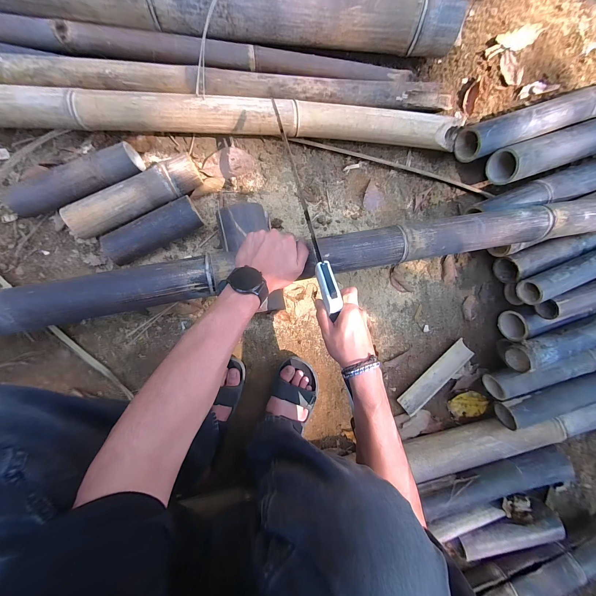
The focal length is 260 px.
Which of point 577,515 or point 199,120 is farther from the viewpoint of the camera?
point 577,515

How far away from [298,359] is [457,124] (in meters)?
0.615

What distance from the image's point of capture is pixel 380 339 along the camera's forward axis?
635 mm

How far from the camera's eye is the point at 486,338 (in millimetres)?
684

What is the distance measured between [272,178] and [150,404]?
49.4cm

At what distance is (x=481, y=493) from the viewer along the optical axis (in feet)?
1.802

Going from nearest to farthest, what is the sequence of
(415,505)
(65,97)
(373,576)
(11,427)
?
(373,576)
(11,427)
(415,505)
(65,97)

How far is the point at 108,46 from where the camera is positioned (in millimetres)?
467

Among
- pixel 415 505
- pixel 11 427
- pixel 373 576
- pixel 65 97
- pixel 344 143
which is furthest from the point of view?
pixel 344 143

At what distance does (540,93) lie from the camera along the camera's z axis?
2.048ft

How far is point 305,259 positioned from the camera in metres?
0.401

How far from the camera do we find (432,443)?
0.596 m

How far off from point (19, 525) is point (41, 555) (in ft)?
0.270

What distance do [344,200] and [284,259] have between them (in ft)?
0.975

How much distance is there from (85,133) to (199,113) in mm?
246

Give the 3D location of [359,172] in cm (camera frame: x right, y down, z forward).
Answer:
(14.2, -29.2, 59.2)

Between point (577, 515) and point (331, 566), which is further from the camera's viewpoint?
point (577, 515)

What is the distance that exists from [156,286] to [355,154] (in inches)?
19.98

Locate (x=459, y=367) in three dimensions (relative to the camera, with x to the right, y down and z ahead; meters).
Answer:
(0.420, 0.180, 0.662)

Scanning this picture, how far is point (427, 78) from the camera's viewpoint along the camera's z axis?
595mm

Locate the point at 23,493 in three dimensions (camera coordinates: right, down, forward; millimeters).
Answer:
(-223, 158, 207)

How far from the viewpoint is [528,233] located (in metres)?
0.493

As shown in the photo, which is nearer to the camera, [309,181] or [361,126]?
[361,126]
